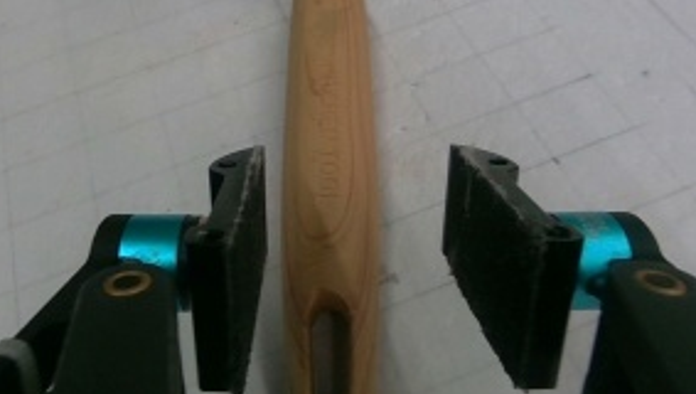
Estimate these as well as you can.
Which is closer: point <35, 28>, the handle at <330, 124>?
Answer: handle at <330, 124>
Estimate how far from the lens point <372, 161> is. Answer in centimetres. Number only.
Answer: 13.2
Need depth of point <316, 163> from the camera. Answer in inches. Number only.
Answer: 4.9
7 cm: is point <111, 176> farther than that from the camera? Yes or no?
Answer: yes
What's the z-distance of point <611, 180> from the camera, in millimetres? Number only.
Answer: 140
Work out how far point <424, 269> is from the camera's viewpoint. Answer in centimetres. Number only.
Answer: 13.1
